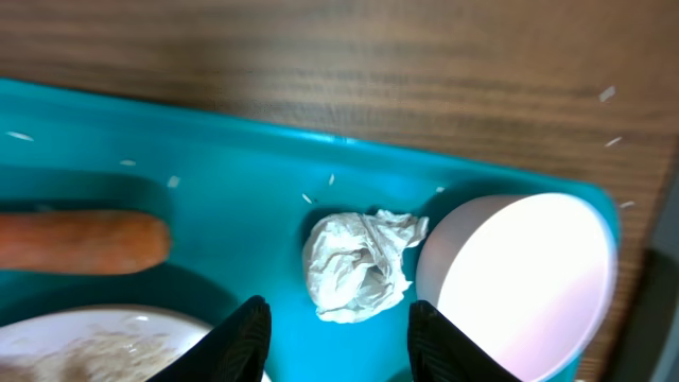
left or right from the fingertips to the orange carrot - left
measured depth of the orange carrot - 0.139 metres
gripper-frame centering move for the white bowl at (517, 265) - 0.112 metres to the right; 0.065 metres down
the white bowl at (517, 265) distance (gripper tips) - 0.166 metres
